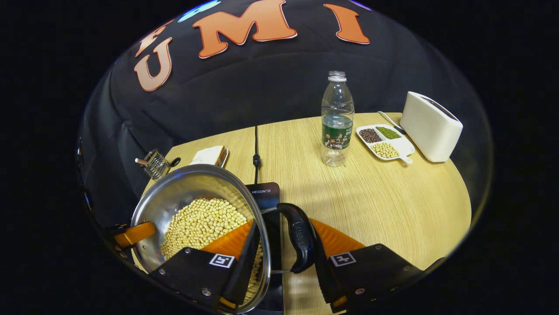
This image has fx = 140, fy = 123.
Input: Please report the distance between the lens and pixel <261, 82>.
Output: 423 mm
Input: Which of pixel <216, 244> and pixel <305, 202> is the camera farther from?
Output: pixel <305, 202>
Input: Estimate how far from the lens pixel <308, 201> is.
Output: 249 mm
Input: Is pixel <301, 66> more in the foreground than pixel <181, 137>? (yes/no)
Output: yes
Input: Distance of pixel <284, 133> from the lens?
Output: 433 mm
